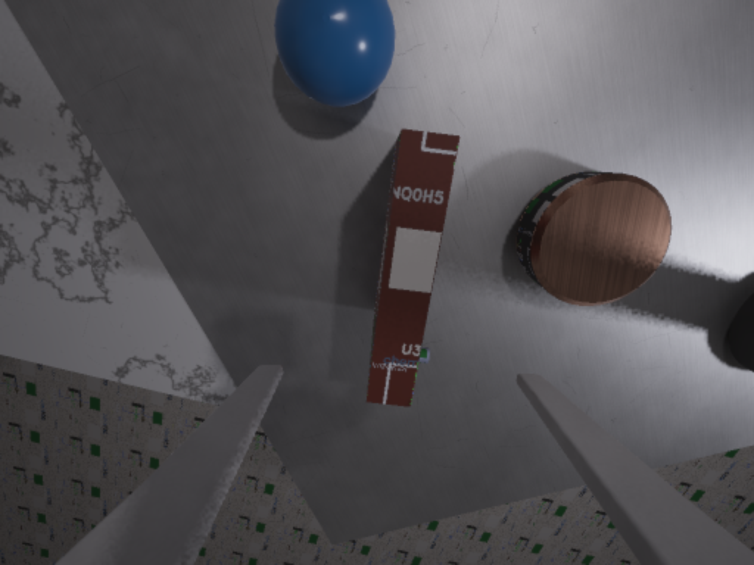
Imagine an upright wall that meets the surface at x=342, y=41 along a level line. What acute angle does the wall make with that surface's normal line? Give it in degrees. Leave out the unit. 21
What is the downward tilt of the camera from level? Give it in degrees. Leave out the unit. 70
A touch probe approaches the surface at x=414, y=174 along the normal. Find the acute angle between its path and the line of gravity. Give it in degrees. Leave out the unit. 0
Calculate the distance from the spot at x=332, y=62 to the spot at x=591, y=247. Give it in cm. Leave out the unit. 18.2
